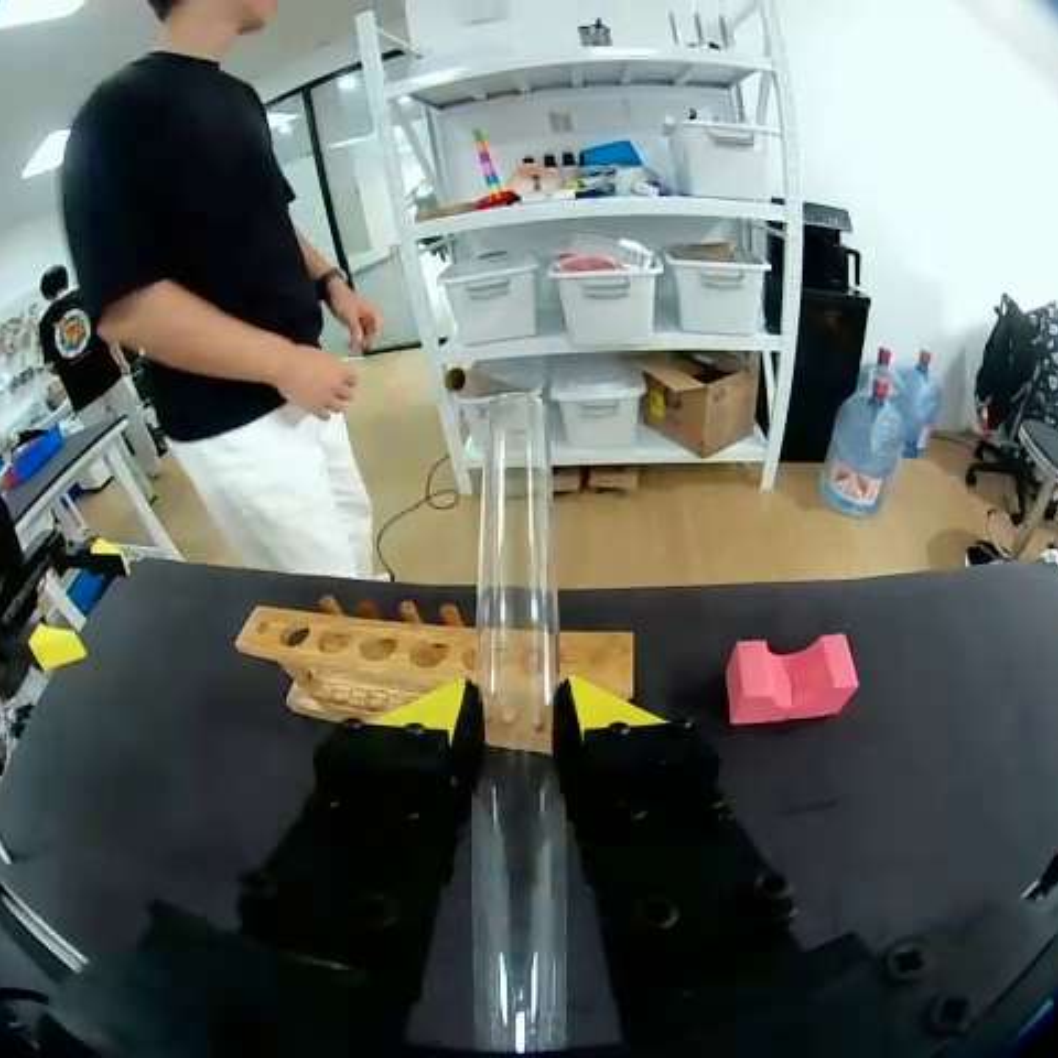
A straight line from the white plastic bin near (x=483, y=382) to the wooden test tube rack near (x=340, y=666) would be 57 inches long.
